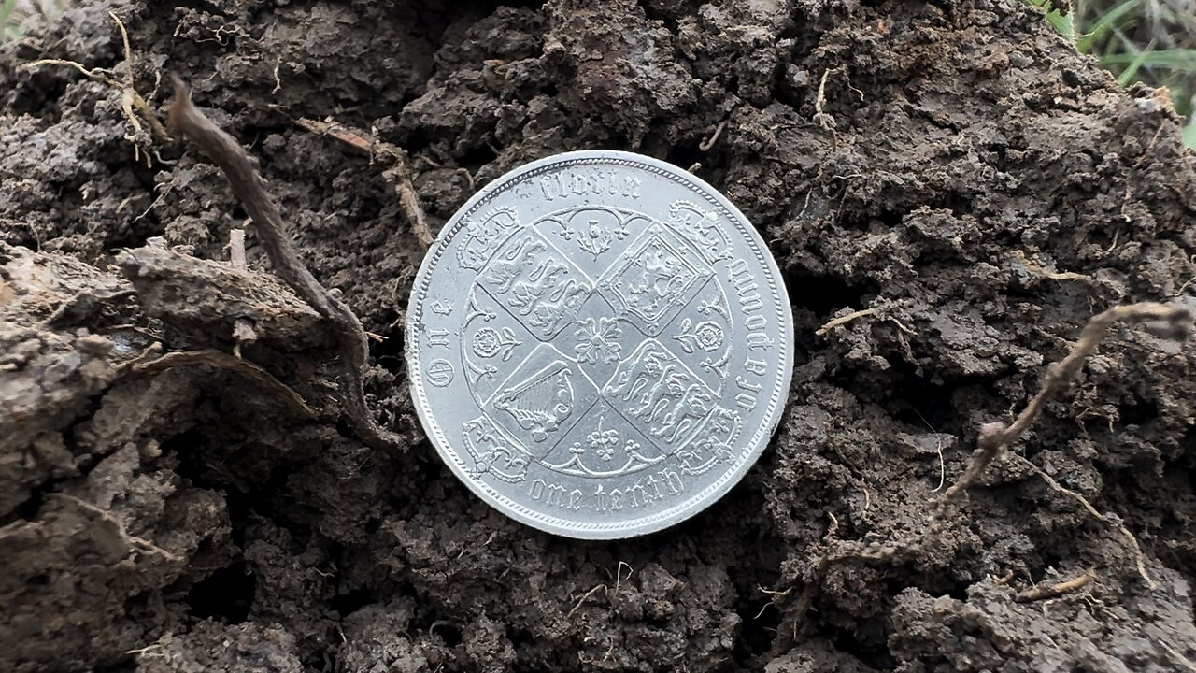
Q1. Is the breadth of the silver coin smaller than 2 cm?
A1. No.

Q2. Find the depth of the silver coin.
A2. 8.8 cm.

